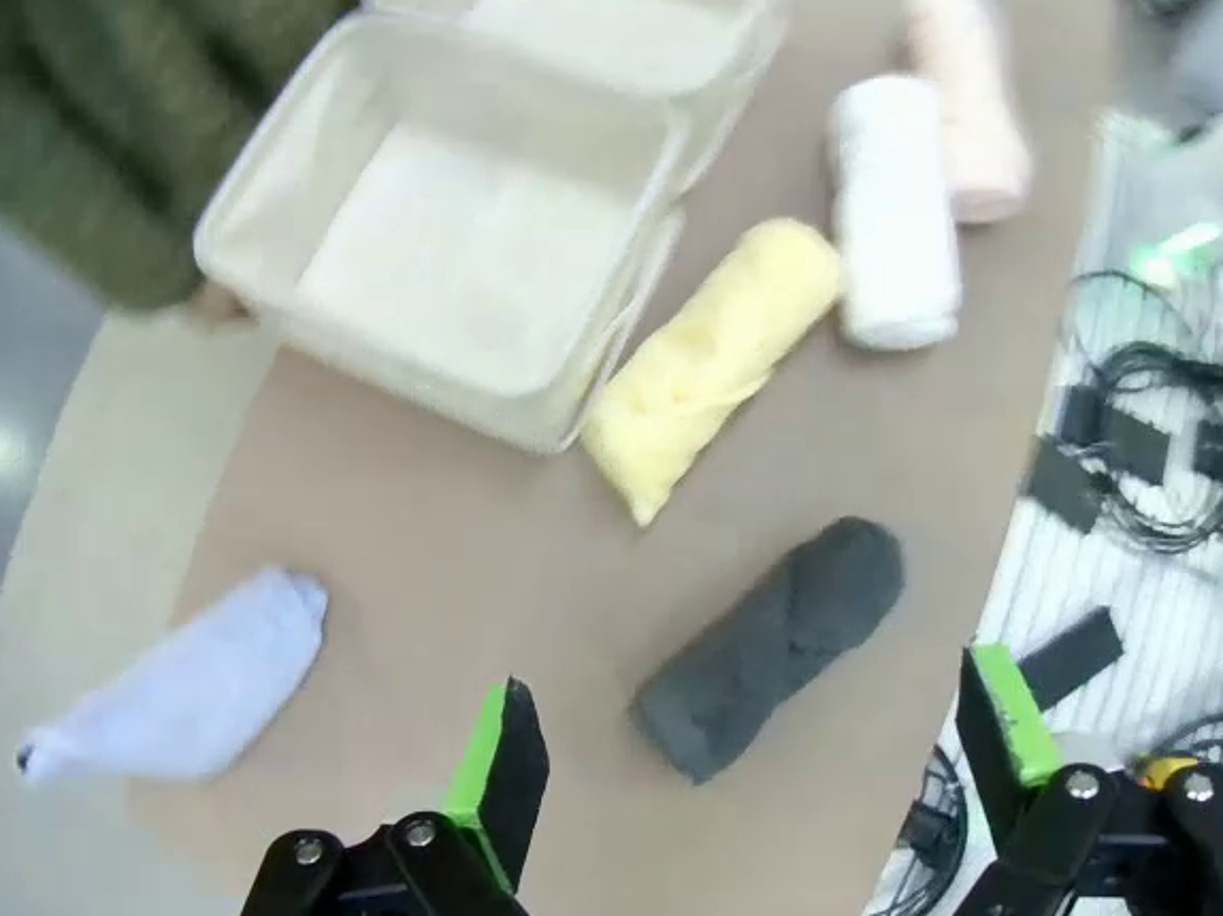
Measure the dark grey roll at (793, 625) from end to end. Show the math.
Real size ≈ 20.3 cm
Endpoints: (661, 749), (890, 535)
Size in pixels = sqrt((890 - 661)^2 + (749 - 535)^2) = 313 px
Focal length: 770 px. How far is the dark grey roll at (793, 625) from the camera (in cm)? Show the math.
Depth = focal length * real size / size in pixels = 770 * 20.3 / 313 = 49.9 cm
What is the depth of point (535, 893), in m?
0.508
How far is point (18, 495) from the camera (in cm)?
137.6
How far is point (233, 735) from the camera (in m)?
0.472
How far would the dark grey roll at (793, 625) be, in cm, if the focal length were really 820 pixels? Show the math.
Depth = focal length * real size / size in pixels = 820 * 20.3 / 313 = 53.2 cm
